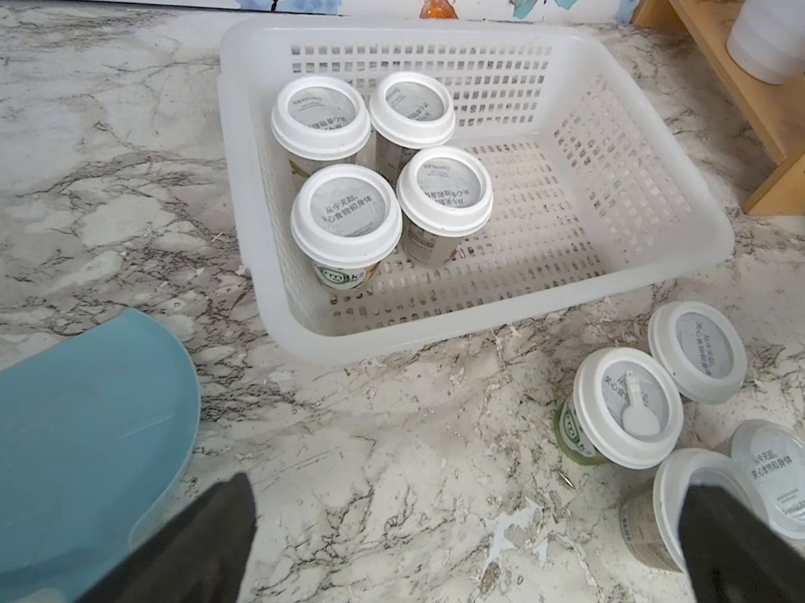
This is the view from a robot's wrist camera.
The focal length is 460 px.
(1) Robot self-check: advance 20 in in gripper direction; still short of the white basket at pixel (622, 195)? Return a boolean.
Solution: false
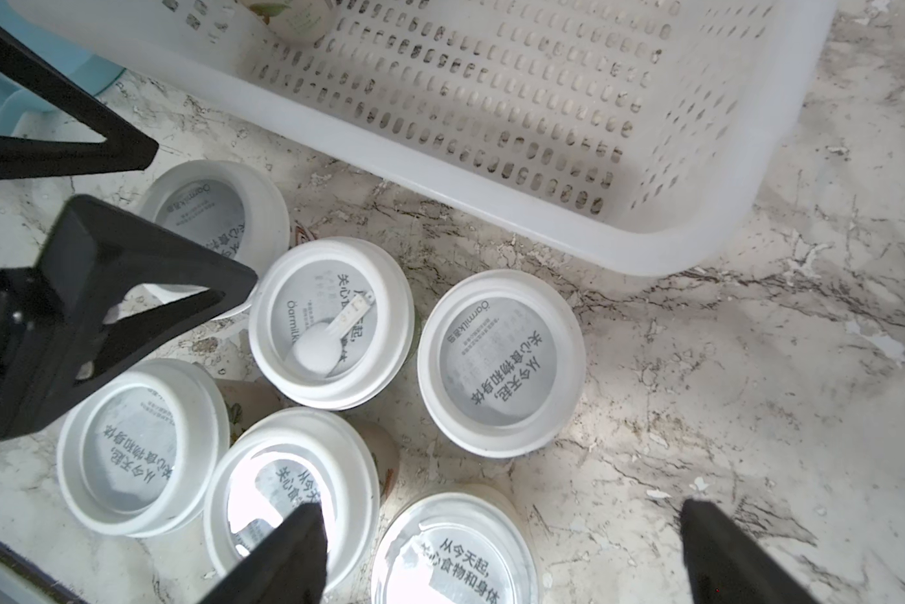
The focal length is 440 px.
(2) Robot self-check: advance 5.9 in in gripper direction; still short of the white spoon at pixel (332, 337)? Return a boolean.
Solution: false
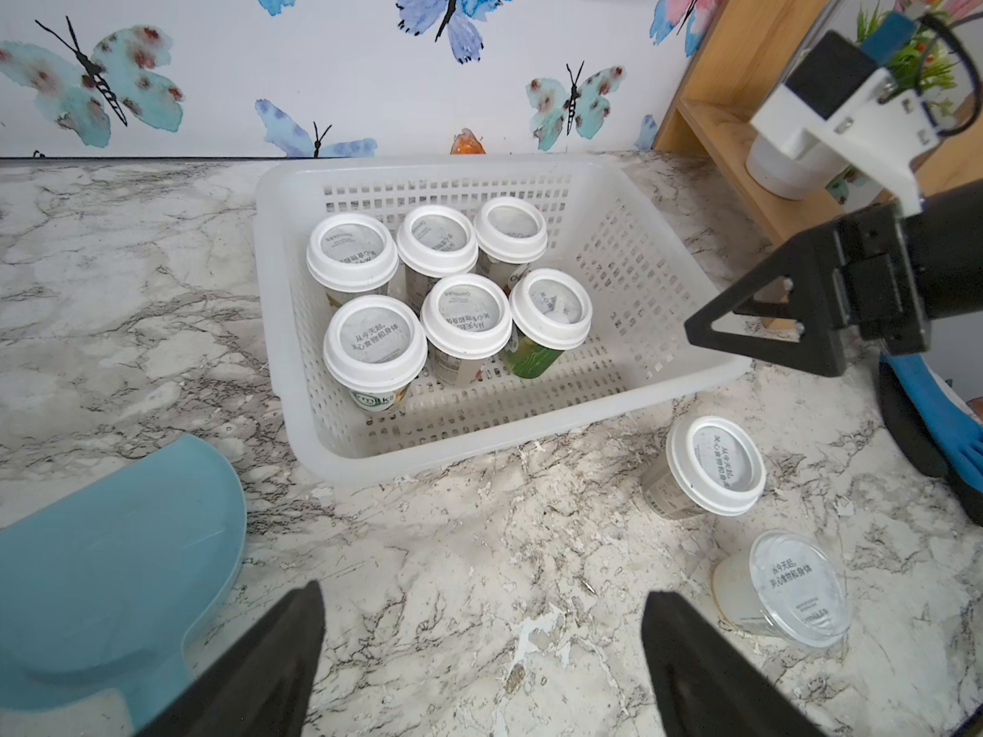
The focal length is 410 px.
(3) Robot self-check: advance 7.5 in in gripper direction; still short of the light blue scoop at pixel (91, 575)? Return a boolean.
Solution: false
